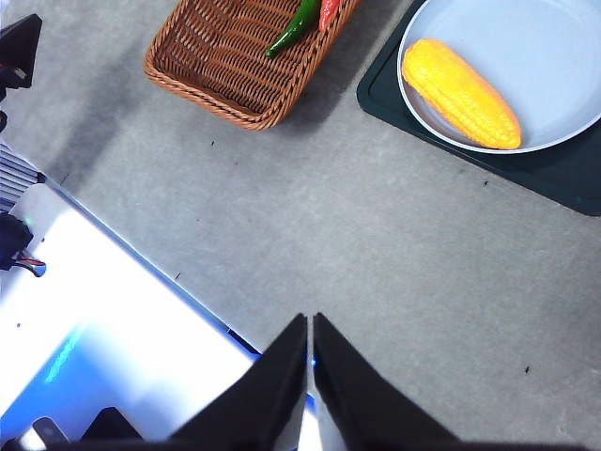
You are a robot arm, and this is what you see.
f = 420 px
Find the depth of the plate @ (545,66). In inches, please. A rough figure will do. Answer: Roughly 16 inches.
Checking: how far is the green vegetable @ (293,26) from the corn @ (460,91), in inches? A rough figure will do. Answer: Roughly 8 inches.
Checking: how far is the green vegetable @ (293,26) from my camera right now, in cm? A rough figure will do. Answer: Roughly 46 centimeters.
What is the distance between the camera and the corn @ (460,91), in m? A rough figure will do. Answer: Roughly 0.37 meters.
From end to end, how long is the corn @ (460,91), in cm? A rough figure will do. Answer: Roughly 13 centimeters.
